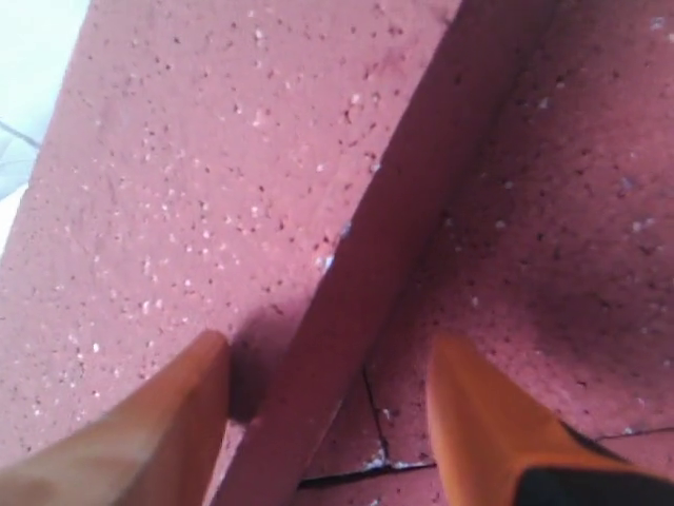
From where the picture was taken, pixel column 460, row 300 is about 15 cm away.
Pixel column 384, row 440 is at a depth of 15 cm.
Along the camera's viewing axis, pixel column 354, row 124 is 11 cm out.
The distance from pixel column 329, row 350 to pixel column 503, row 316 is 5 cm.
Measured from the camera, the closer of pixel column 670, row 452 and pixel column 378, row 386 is pixel column 670, row 452.
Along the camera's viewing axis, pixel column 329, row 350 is 14 cm out.
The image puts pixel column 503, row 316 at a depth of 14 cm.
